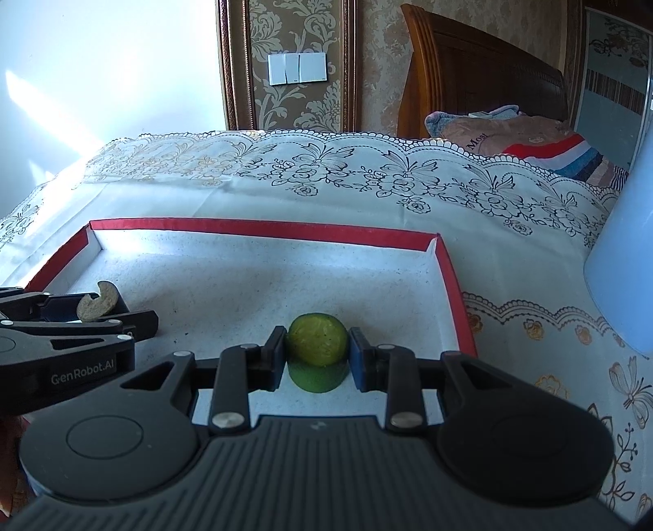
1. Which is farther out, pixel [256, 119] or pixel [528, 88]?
Pixel [528, 88]
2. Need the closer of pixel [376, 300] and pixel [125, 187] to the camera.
Pixel [376, 300]
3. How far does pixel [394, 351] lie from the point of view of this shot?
~0.094 m
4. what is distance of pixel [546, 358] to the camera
~0.153 m
